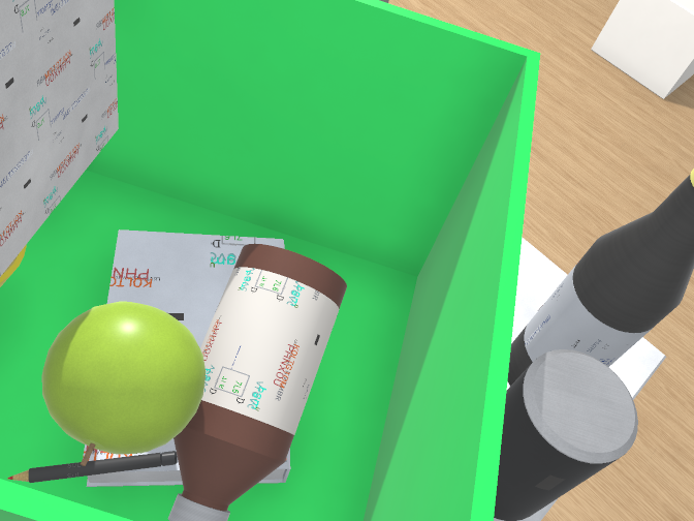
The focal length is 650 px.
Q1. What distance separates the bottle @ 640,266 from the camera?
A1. 14.4 in

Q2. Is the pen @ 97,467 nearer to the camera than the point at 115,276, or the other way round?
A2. The pen @ 97,467

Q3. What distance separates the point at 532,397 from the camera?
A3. 13.8 in

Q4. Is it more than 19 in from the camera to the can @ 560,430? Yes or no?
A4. No

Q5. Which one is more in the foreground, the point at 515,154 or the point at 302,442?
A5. The point at 515,154

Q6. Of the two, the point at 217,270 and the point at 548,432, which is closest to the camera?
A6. The point at 548,432

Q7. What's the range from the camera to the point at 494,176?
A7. 13.6 in

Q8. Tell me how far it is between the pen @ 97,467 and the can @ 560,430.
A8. 9.9 in

